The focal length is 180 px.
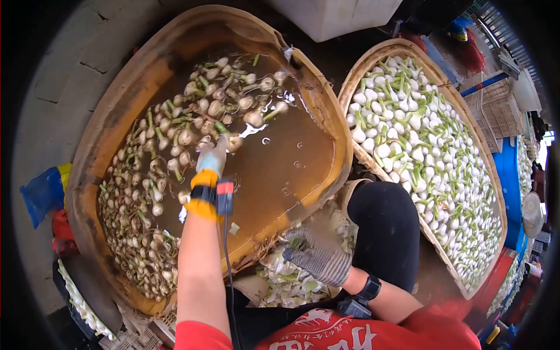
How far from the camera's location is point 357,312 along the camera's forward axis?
0.235 metres

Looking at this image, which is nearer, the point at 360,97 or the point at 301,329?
the point at 301,329

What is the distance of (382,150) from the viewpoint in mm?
509

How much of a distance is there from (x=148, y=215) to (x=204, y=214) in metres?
0.426

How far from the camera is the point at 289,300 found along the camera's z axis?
0.654 meters

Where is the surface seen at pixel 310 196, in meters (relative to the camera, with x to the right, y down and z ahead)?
(0.068, 0.030, 0.487)

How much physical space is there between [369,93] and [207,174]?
0.549 m

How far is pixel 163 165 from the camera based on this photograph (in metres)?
0.516

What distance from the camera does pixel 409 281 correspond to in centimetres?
28.4

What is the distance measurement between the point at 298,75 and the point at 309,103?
9.8 cm

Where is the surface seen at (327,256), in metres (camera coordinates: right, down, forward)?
(0.067, 0.111, 0.263)

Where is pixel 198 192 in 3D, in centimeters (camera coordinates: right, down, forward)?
(-17.0, 1.3, 32.6)

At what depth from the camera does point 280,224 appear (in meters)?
0.477

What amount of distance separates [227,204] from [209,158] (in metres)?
0.124

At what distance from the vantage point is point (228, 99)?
493mm

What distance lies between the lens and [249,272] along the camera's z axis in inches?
22.60

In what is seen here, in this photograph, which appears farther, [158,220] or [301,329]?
[158,220]

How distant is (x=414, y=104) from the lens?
486 millimetres

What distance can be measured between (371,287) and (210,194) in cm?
34.6

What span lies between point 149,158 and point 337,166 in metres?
0.630
